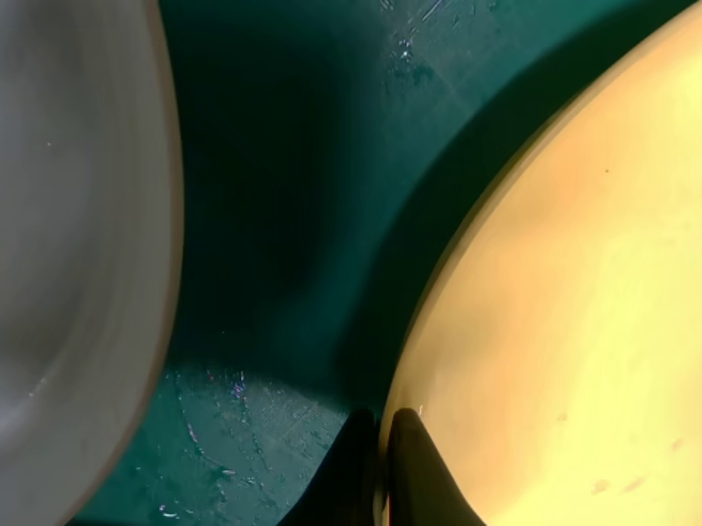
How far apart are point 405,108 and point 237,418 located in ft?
0.23

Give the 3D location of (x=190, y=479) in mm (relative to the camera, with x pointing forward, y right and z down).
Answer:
(105, -35, 47)

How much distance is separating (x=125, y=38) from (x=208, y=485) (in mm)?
89

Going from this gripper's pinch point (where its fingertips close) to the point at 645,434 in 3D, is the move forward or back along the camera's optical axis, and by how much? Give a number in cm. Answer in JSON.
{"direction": "forward", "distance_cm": 2.0}

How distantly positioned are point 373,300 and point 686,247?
0.07 m

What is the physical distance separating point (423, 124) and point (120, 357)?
2.64 inches

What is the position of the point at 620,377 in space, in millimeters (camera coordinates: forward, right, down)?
(106, 63, 27)

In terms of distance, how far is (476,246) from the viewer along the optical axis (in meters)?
0.09

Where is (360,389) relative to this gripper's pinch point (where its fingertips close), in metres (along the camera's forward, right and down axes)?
(0.006, -0.003, -0.007)

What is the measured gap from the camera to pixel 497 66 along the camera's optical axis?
0.264 ft

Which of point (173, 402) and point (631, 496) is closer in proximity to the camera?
point (173, 402)

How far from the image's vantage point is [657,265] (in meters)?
0.10

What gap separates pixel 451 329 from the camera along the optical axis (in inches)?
3.73

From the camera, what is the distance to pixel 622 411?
0.362ft

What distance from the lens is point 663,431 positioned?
11.5 centimetres

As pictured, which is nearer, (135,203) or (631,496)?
(135,203)

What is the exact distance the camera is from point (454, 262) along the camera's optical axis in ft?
0.30

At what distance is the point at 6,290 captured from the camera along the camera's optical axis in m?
0.08

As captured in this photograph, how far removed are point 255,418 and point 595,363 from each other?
0.249ft

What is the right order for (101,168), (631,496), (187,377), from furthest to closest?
(631,496), (187,377), (101,168)

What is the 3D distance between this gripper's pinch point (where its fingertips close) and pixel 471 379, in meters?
0.02

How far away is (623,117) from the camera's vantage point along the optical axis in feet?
0.28

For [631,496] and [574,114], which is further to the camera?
[631,496]

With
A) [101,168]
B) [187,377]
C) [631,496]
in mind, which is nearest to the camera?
[101,168]

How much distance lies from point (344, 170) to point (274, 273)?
0.076 ft

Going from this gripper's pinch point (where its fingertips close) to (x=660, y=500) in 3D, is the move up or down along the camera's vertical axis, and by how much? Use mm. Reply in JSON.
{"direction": "down", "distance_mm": 32}

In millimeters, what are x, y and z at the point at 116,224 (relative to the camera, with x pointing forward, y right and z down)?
(78, -37, -6)
